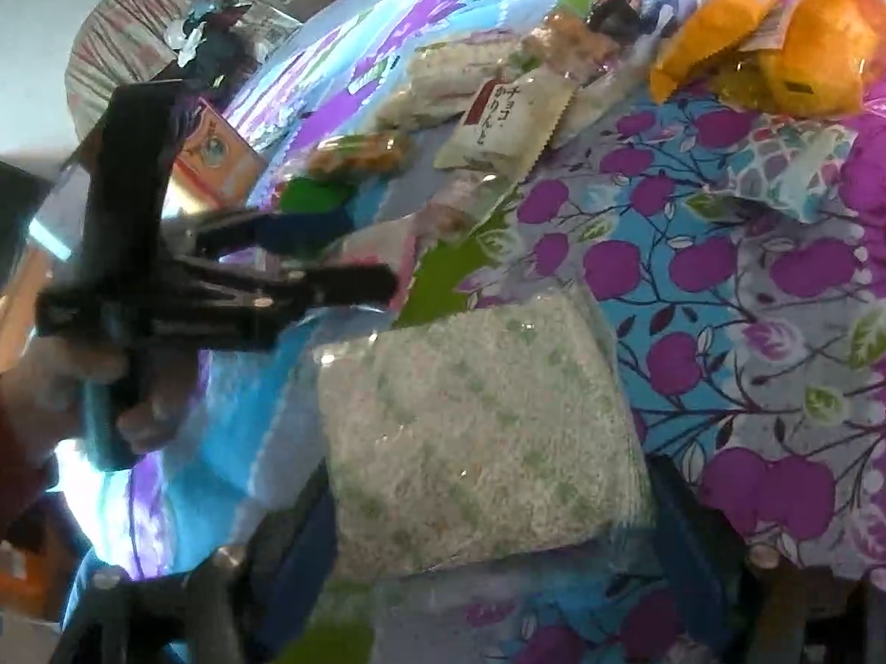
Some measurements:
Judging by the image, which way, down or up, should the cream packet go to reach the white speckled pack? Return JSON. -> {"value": "down"}
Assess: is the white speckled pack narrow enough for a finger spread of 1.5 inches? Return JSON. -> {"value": false}
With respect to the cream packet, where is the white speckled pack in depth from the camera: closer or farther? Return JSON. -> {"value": "closer"}
